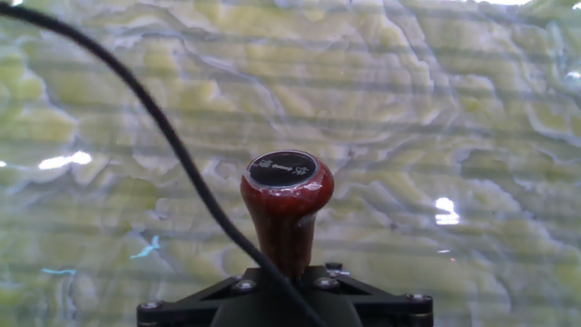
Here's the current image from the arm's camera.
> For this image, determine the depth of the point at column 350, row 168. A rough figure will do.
40 cm
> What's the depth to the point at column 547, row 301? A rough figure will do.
39 cm
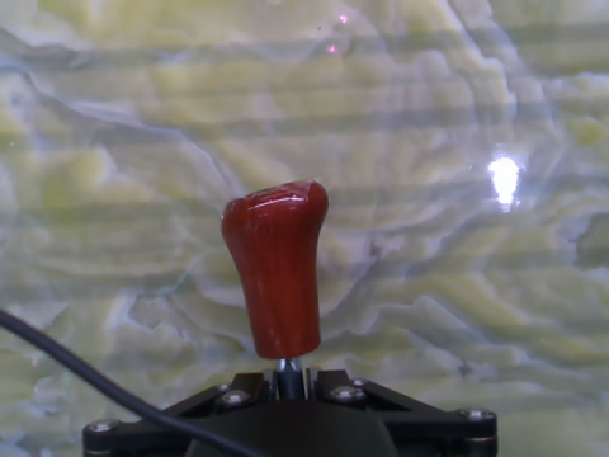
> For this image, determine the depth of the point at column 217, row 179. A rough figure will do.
30 cm
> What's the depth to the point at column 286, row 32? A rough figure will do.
30 cm
